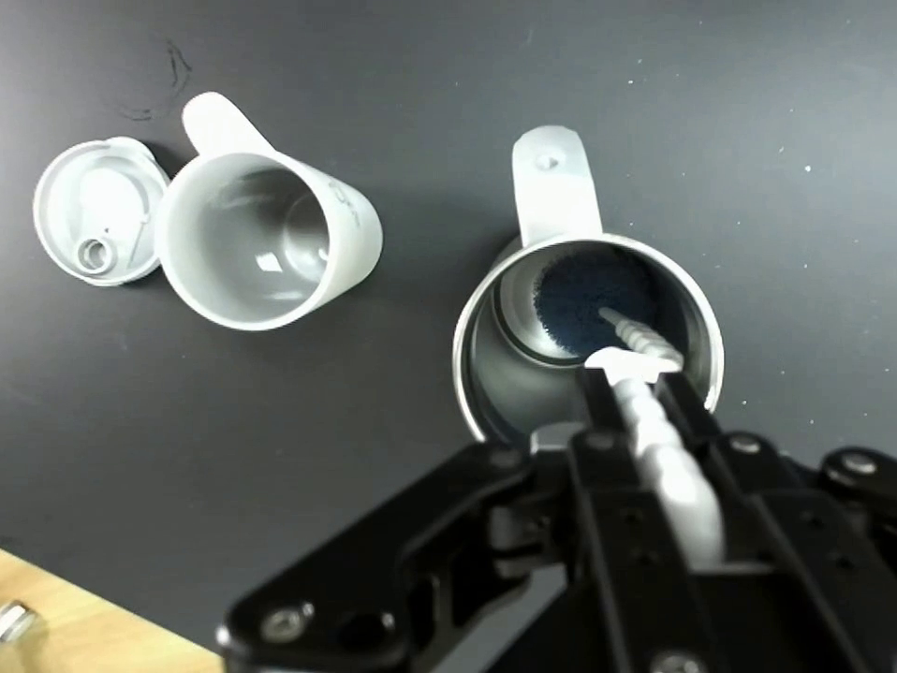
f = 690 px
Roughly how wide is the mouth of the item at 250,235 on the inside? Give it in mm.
77mm

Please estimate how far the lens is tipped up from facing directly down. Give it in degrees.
12°

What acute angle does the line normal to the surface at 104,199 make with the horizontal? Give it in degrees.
88°

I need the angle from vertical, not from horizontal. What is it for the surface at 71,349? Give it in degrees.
90°

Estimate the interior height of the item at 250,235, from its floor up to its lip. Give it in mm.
122mm

